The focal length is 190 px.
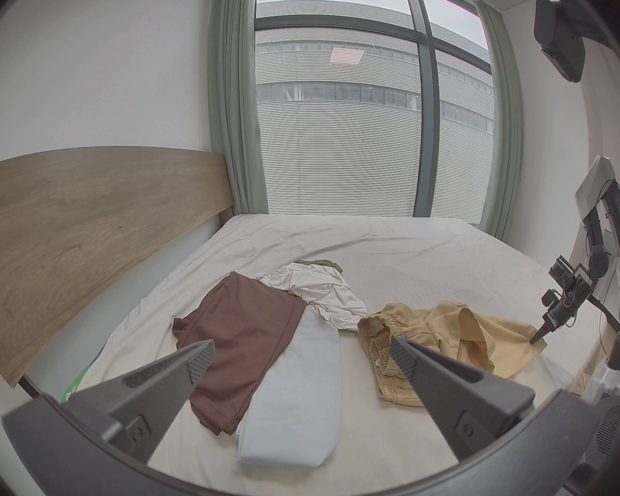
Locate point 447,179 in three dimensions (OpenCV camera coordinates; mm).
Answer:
(1221, -599, 1399)

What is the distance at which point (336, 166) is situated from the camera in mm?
1414

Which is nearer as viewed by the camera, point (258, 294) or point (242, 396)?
point (242, 396)

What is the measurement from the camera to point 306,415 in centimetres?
22.8

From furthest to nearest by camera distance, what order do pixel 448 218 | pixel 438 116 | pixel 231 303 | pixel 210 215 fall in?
pixel 448 218, pixel 438 116, pixel 210 215, pixel 231 303

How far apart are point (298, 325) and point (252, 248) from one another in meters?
0.492

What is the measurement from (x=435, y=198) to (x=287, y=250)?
1450 mm

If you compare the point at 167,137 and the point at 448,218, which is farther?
the point at 448,218

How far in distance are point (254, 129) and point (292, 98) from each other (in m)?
0.420

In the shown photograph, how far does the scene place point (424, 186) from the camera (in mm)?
1440

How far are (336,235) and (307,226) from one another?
0.214 metres

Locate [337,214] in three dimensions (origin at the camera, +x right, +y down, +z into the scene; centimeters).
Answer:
(22.9, -27.8, 155.1)

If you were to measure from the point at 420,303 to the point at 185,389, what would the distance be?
1.958ft

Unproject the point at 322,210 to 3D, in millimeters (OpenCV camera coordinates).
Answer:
(105, -314, 1532)

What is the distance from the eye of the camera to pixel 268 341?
342mm

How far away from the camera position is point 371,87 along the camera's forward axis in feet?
3.839

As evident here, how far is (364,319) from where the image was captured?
0.380 m

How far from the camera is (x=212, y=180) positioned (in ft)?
3.384

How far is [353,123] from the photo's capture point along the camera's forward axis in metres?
1.288

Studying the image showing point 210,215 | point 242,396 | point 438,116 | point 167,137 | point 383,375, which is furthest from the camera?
point 438,116

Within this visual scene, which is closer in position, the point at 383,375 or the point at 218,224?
the point at 383,375

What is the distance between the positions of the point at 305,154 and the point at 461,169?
1.407 metres

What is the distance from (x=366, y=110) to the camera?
4.105 ft
